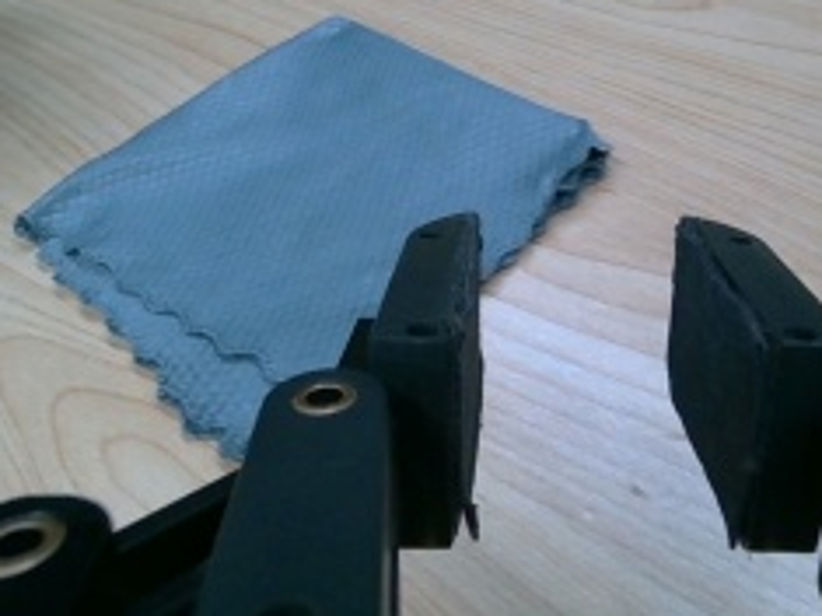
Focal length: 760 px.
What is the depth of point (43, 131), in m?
0.256
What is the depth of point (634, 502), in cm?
15.7
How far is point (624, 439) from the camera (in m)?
0.166
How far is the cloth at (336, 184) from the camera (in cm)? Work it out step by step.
Physical size: about 12.4 cm
Endpoints: (125, 337), (479, 81)
Apparent size = sqrt((479 - 125)^2 + (337 - 81)^2) = 437 px
Distance from the camera = focal length * physical size / apparent size = 760 * 12.4 / 437 = 21.6 cm
